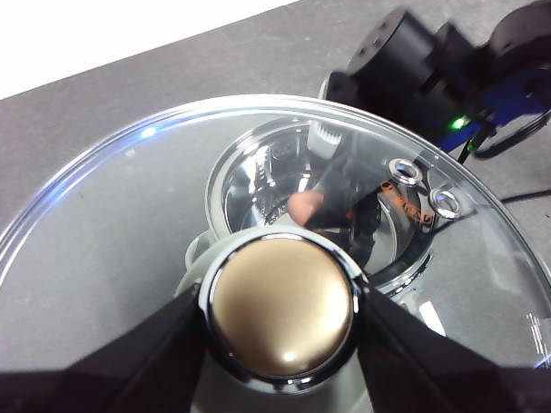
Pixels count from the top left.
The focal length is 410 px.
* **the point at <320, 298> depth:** 106 millimetres.
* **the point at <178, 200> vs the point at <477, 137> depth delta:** 117 millimetres.
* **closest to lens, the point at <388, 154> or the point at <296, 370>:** The point at <296, 370>.
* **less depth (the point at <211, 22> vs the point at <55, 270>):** The point at <55, 270>.
